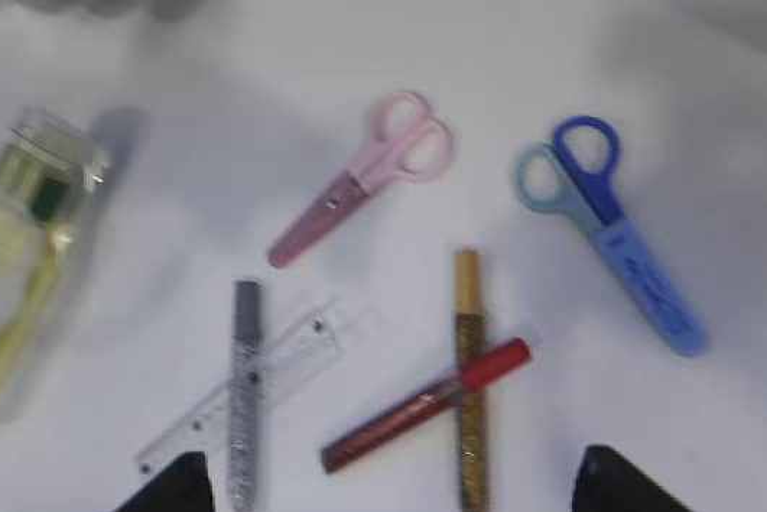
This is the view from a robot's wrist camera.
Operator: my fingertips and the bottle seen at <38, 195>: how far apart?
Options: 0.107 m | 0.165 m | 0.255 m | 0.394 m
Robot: 0.394 m
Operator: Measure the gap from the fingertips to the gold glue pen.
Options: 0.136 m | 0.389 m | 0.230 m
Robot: 0.230 m
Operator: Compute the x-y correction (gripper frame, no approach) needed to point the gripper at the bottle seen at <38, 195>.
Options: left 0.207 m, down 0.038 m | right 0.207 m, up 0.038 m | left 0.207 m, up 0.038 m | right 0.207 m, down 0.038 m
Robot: left 0.207 m, down 0.038 m
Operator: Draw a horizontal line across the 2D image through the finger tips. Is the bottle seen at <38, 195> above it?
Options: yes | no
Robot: yes
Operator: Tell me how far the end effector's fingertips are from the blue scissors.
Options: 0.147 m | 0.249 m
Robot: 0.249 m
